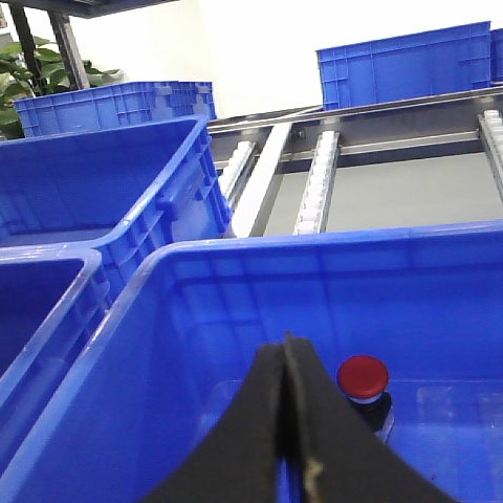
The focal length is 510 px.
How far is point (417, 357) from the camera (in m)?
0.454
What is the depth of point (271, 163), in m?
0.933
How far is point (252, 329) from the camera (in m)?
0.471
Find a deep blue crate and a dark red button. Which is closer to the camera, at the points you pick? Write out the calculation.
Deep blue crate: at (439, 62), depth ≈ 134.3 cm
Dark red button: at (363, 377), depth ≈ 39.3 cm
Depths: 39.3 < 134.3
Closer to the camera: dark red button
